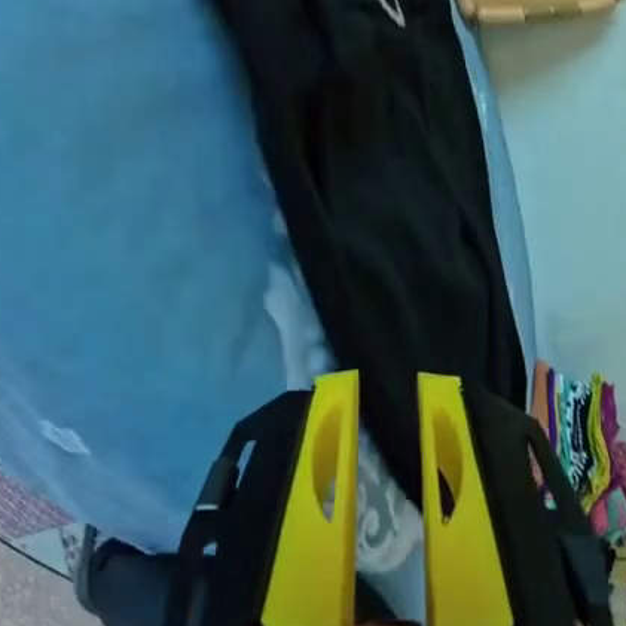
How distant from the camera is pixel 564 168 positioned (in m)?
0.929

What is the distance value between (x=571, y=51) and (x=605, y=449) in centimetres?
105.8

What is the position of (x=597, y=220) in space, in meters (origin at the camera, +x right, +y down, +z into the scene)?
(0.751, -0.284, 0.964)

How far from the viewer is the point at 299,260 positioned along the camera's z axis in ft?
0.684

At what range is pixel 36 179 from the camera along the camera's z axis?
0.117m

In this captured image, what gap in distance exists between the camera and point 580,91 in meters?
0.797

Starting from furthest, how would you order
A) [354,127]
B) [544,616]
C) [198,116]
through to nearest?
[354,127] > [198,116] > [544,616]

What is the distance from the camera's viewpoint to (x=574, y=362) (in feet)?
4.163

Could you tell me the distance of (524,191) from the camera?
3.330ft

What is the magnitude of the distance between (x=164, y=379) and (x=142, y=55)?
5.08 inches

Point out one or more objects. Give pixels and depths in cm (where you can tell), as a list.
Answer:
- black long pants (368, 158): 28.4 cm
- blue bedsheet (11, 113)

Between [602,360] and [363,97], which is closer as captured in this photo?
[363,97]

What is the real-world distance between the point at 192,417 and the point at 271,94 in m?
0.147

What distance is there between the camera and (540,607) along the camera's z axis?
0.050 m

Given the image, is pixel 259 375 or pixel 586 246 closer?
pixel 259 375

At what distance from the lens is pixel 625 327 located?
1.104 metres

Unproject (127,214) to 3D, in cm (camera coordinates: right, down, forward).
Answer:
(-6.7, -3.6, 14.4)

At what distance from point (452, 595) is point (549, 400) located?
49.86 inches
